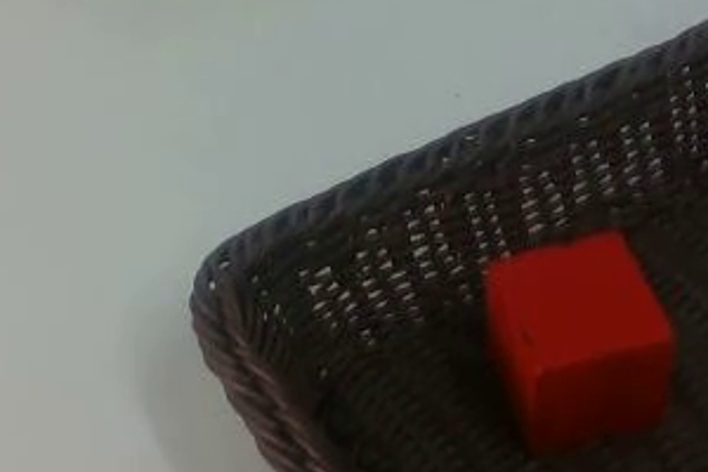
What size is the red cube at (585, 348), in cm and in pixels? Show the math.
Real size ~ 6.7 cm
Edges: (558, 245), (607, 433)
Size in pixels = sqrt((607 - 558)**2 + (433 - 245)**2) = 194 px
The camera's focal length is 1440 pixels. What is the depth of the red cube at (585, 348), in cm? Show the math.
Depth = focal length * real size / size in pixels = 1440 * 6.7 / 194 = 49.7 cm
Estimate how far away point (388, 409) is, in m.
0.520
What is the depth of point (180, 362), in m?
0.554
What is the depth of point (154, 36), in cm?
67.4
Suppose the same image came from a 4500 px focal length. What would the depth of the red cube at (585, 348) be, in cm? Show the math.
Depth = focal length * real size / size in pixels = 4500 * 6.7 / 194 = 155.4 cm
